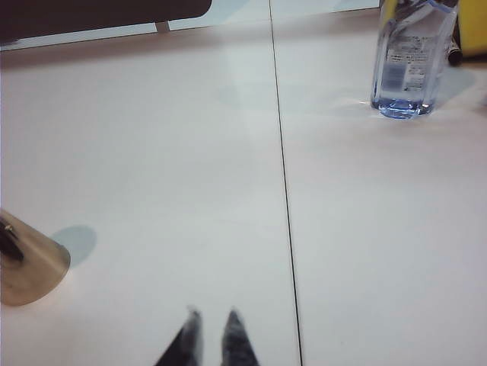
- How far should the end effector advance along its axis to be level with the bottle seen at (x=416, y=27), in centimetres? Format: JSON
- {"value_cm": 26.1}
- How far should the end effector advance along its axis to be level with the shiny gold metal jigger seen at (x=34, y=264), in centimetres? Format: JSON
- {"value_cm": 10.5}
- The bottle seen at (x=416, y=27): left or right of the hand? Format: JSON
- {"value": "right"}
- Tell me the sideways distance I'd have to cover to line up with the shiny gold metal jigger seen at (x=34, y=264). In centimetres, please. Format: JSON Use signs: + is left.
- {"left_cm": 13.6}
